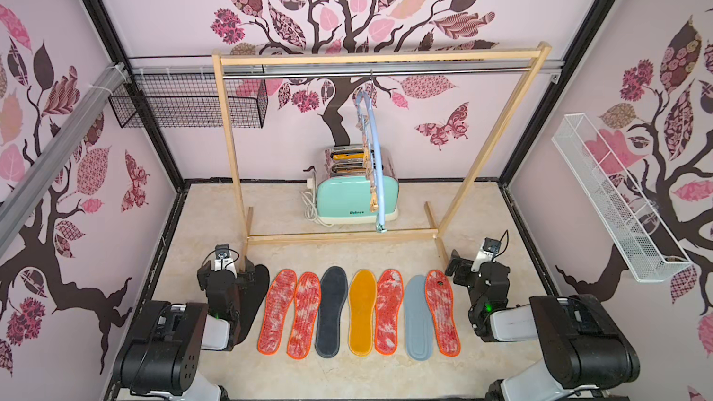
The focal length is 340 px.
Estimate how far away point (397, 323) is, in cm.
90.4
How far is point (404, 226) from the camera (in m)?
1.114
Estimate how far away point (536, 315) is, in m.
0.525
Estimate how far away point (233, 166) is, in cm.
79.7
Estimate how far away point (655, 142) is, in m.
0.706
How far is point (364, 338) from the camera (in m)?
0.881
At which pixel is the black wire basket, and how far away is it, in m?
(177, 108), 1.076 m
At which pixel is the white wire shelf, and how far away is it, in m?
(644, 241), 0.682 m
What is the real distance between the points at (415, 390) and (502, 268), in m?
0.350
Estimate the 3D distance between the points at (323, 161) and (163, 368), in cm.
74.9
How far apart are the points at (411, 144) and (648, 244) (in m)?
0.668
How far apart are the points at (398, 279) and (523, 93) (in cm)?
55.4
